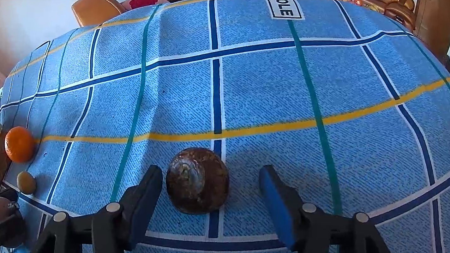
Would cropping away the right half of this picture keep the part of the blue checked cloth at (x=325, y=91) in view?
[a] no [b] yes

a

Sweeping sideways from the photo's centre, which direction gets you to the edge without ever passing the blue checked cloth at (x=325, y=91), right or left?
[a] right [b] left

b

